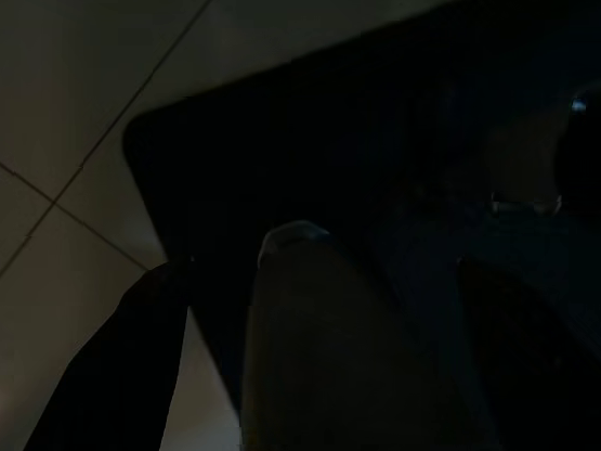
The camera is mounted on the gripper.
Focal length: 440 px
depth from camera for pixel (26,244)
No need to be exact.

roughly 59 centimetres

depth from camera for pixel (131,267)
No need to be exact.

roughly 61 centimetres

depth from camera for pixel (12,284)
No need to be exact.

roughly 60 centimetres

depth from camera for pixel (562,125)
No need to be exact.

roughly 32 centimetres

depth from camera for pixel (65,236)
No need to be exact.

roughly 59 centimetres

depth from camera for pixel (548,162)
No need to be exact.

roughly 32 centimetres

